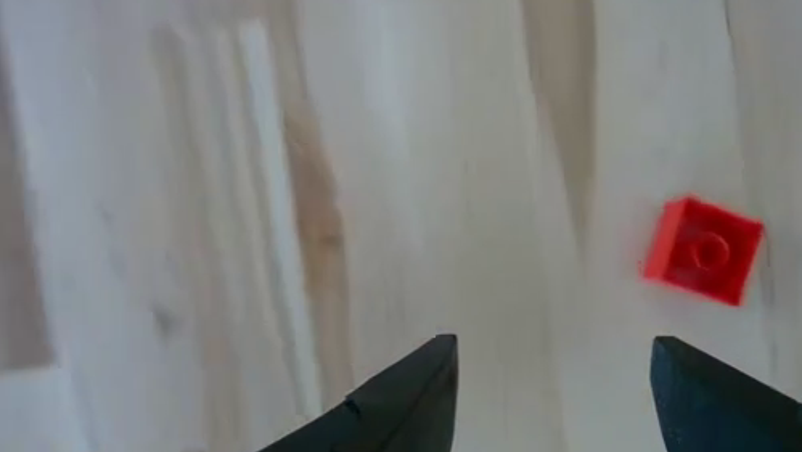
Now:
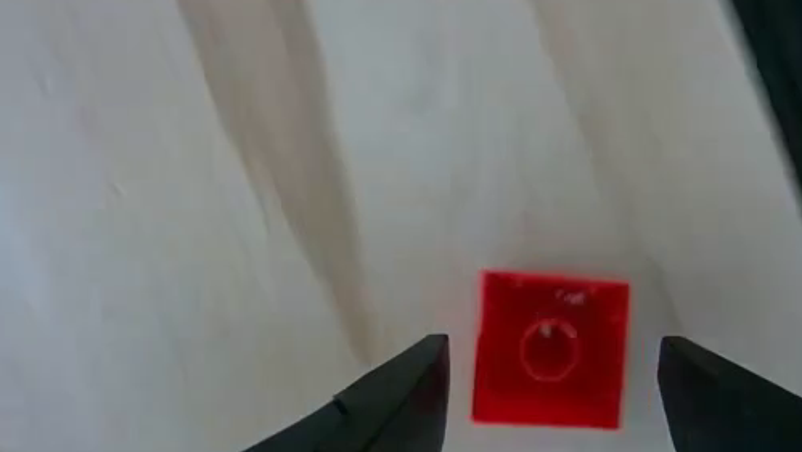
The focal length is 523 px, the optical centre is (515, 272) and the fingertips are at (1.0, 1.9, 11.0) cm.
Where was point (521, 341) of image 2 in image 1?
[696, 243]
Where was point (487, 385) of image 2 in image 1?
[672, 263]
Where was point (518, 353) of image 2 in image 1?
[692, 249]
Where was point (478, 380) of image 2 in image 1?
[671, 258]
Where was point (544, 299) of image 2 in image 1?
[715, 223]
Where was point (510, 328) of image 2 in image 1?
[692, 235]
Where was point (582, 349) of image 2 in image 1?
[729, 257]
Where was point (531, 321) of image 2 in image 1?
[704, 233]
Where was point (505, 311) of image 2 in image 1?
[692, 224]
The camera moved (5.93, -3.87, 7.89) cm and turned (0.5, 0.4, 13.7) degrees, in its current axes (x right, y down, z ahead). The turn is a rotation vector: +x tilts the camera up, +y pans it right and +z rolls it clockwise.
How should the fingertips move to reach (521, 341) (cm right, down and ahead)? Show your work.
In image 1: (696, 243)
Lens distortion: small
With the camera's turn undone = (696, 243) rotated by (-0.5, -0.4, -13.7) degrees = (680, 206)
Disparity in x = 680 − 521 = 159 px
Pixels from centre = 680 − 515 = 165 px
Depth = (focal length × move right − pixels from centre × move ahead) / disparity = (523 × 5.93 − 165 × 7.89) / 159 = (3101.39 − 1301.85) / 159 = 1799.54 / 159 = 11.3 cm
Right of the camera = (x − centre x) × depth / focal length = (521 − 515) × 11.3 / 523 = 0.1 cm
Down from the camera = (y − centre y) × depth / focal length = (341 − 272) × 11.3 / 523 = 1.5 cm
From the fingertips = (right, down, depth) − fingertips = (0.1, 1.5, 11.3) − (1.0, 1.9, 11.0) = (-0.9, -0.4, 0.3) cm
Would the fingertips close on that exact spot? yes
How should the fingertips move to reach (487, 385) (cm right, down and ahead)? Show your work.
In image 1: (672, 263)
Lens distortion: small
With the camera's turn undone = (672, 263) rotated by (-0.5, -0.4, -13.7) degrees = (662, 231)
Disparity in x = 662 − 487 = 175 px
Pixels from centre = 662 − 515 = 147 px
Depth = (focal length × move right − pixels from centre × move ahead) / disparity = (523 × 5.93 − 147 × 7.89) / 175 = (3101.39 − 1159.83) / 175 = 1941.56 / 175 = 11.1 cm
Right of the camera = (x − centre x) × depth / focal length = (487 − 515) × 11.1 / 523 = -0.6 cm
Down from the camera = (y − centre y) × depth / focal length = (385 − 272) × 11.1 / 523 = 2.4 cm
From the fingertips = (right, down, depth) − fingertips = (-0.6, 2.4, 11.1) − (1.0, 1.9, 11.0) = (-1.6, 0.5, 0.1) cm
Would the fingertips close on that exact spot? yes
